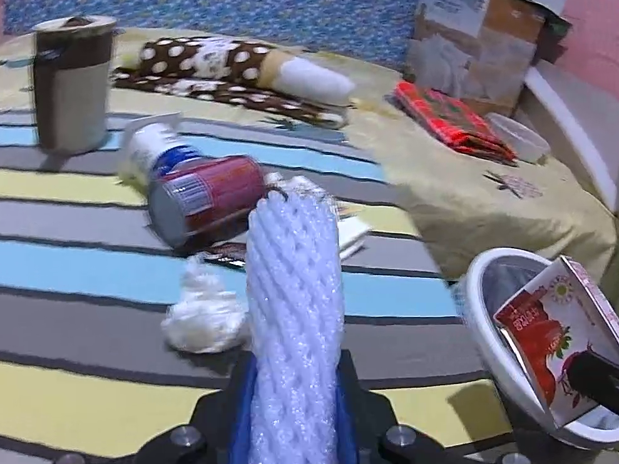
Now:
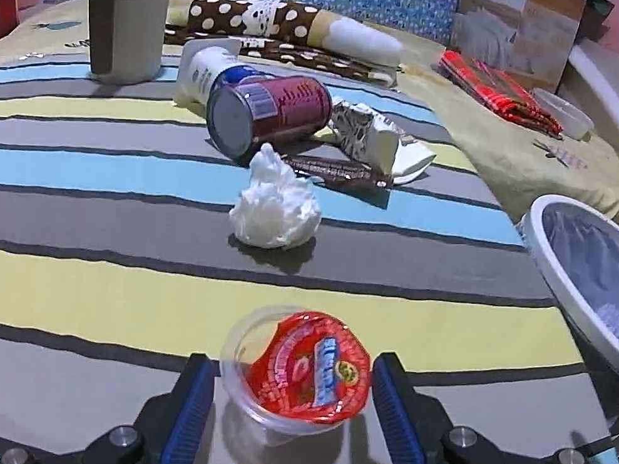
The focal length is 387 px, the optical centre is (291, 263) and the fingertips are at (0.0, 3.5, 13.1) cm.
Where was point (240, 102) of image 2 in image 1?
[174, 199]
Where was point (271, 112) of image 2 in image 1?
[206, 205]
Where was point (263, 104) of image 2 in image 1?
[197, 197]
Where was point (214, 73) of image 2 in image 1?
[153, 155]
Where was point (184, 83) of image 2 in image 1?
[126, 159]
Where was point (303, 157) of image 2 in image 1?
[238, 245]
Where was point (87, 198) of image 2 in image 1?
[38, 299]
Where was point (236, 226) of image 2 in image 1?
[171, 336]
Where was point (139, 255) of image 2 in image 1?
[89, 363]
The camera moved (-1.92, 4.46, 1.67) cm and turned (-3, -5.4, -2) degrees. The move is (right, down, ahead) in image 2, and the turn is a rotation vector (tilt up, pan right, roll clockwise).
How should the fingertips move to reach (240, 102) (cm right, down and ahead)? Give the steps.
Match in image 1: (174, 199)
Lens distortion: too large to triangulate
Depth ≈ 23.0 cm
Right of the camera ≈ -3.3 cm
Down from the camera ≈ -10.3 cm
From the fingertips = (right, down, depth) - fingertips = (-3.3, -10.3, 23.0) - (0.0, 3.5, 13.1) = (-3.3, -13.8, 9.9) cm
Would closing now pinch that exact spot? no
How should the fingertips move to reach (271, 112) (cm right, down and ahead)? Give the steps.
Match in image 1: (206, 205)
Lens distortion: too large to triangulate
Depth ≈ 24.1 cm
Right of the camera ≈ -1.3 cm
Down from the camera ≈ -10.0 cm
From the fingertips = (right, down, depth) - fingertips = (-1.3, -10.0, 24.1) - (0.0, 3.5, 13.1) = (-1.3, -13.5, 11.0) cm
Would closing now pinch that exact spot? no
